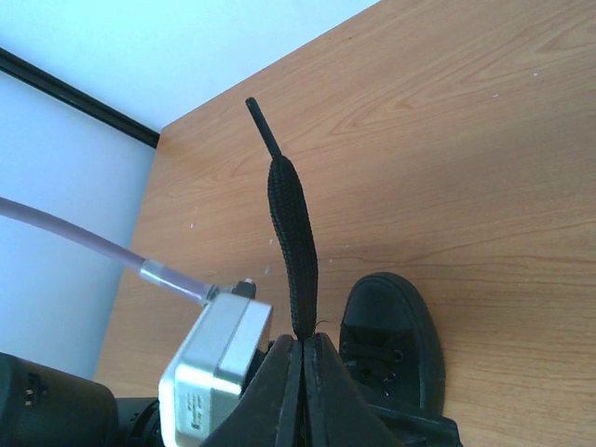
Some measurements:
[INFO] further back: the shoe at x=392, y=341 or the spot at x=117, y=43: spot at x=117, y=43
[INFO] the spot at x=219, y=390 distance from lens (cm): 11.9
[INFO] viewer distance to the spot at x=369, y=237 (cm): 39.3
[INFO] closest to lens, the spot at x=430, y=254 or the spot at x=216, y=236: spot at x=430, y=254
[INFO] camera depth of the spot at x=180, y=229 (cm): 65.3
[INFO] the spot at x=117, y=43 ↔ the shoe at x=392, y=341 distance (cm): 65.7
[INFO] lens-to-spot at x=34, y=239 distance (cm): 69.0
